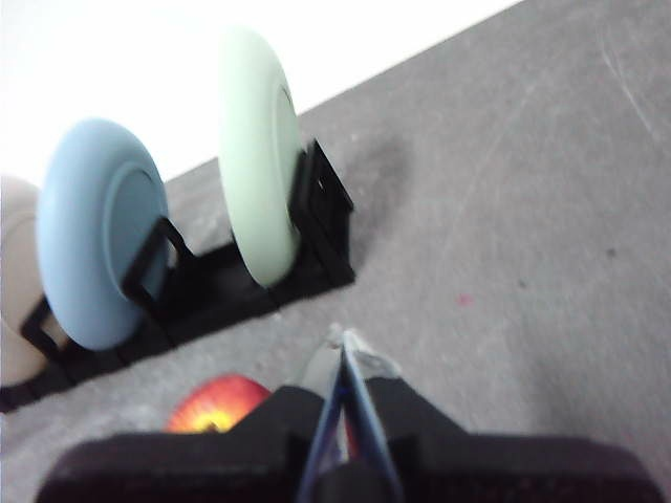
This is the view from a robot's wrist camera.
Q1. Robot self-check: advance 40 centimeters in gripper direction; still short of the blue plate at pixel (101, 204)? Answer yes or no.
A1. no

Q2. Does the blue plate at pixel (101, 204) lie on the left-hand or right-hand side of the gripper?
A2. left

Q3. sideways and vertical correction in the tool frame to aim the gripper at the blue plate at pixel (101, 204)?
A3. left 18.1 centimeters, down 2.5 centimeters

